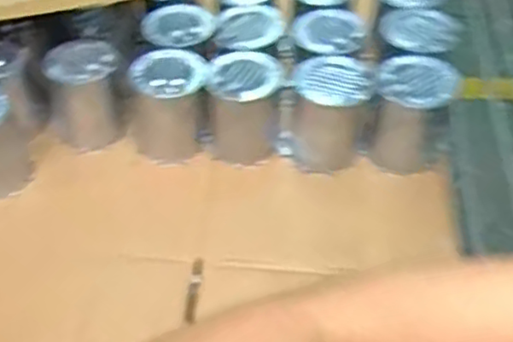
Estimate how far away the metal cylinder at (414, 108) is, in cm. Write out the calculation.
Opposite edges: (412, 55), (412, 173)
Real size ≈ 14.2 cm
Size in pixels = 173 - 55 = 118 px
Focal length ≈ 630 px
Distance = focal length × real size / size in pixels = 630 × 14.2 / 118 = 75.8 cm
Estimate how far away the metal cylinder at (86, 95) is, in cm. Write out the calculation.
Opposite edges: (83, 39), (83, 150)
Real size ≈ 14.6 cm
Size in pixels = 150 - 39 = 111 px
Distance = focal length × real size / size in pixels = 630 × 14.6 / 111 = 82.9 cm
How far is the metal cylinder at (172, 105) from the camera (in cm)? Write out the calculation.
Opposite edges: (167, 48), (168, 162)
Real size ≈ 14.4 cm
Size in pixels = √((168 - 167)² + (162 - 48)²) = 114 px
Distance = focal length × real size / size in pixels = 630 × 14.4 / 114 = 79.6 cm
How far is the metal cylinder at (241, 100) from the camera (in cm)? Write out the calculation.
Opposite edges: (245, 50), (245, 164)
Real size ≈ 14.5 cm
Size in pixels = 164 - 50 = 114 px
Distance = focal length × real size / size in pixels = 630 × 14.5 / 114 = 80.1 cm
